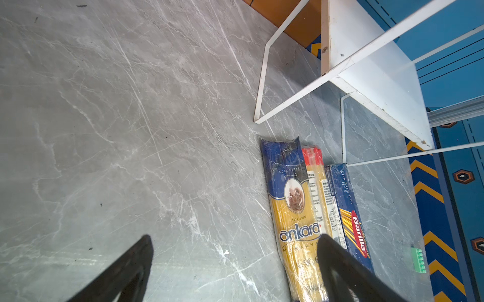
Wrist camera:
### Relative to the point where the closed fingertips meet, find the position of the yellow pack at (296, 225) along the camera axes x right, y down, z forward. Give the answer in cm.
[10.3, 7.2, 19.3]

